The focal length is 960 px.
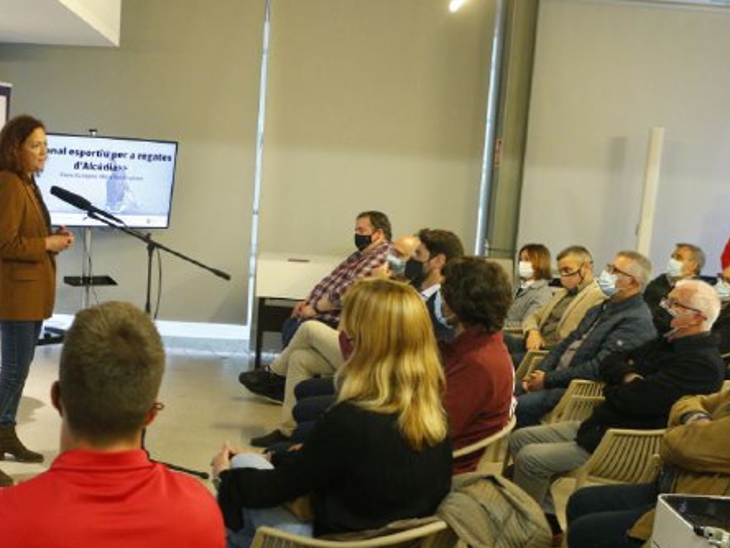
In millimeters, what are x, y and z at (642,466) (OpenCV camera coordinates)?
(997, 700, 3575)

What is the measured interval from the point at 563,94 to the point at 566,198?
0.87 m

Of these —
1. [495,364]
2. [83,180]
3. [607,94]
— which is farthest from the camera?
[607,94]

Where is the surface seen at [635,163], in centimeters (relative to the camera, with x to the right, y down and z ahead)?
(230, -94, 858)

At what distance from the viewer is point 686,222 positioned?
865 cm

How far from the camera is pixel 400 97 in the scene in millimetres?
8209

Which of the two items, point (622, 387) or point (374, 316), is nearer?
point (374, 316)

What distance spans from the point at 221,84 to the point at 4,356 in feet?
14.6

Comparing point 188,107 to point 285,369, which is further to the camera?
point 188,107

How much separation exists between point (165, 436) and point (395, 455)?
301 centimetres

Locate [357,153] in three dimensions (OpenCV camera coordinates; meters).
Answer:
(-0.07, -1.01, 8.23)

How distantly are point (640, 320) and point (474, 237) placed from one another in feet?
13.5

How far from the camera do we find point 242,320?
8.27 metres

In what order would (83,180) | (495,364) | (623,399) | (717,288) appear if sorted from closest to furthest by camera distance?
1. (495,364)
2. (623,399)
3. (717,288)
4. (83,180)

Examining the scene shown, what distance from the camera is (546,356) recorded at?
505 centimetres

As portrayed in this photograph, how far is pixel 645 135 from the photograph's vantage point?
28.1 ft

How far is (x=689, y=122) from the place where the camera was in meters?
8.61

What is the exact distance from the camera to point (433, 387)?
2405mm

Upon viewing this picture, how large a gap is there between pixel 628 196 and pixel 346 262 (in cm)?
347

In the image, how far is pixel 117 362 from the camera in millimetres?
1569

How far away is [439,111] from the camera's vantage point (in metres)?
8.25

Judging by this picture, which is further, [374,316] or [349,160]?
[349,160]

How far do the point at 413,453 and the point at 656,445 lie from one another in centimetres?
155
